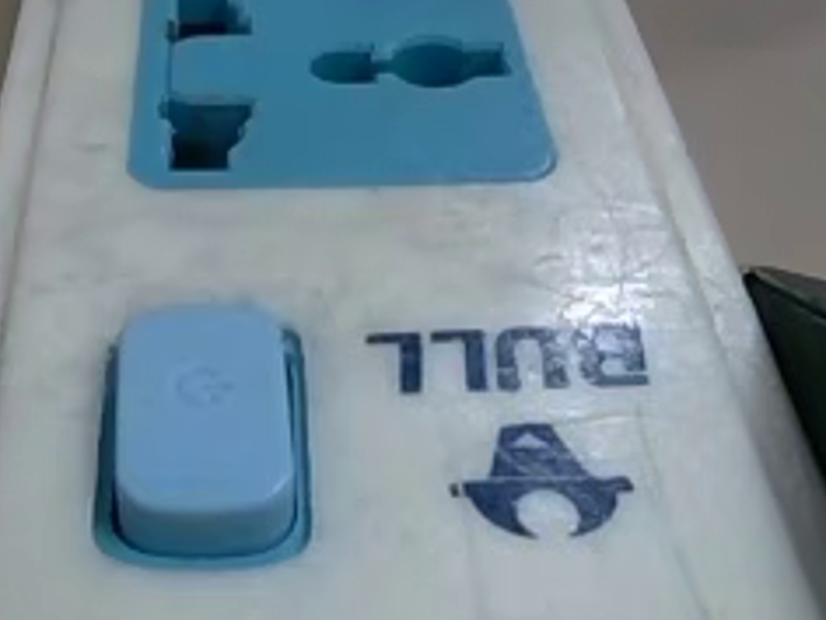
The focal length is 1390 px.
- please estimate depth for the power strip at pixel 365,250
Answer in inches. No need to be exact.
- 4 inches
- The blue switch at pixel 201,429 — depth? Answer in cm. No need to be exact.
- 8 centimeters
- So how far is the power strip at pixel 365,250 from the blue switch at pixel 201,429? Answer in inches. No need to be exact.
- 1 inch
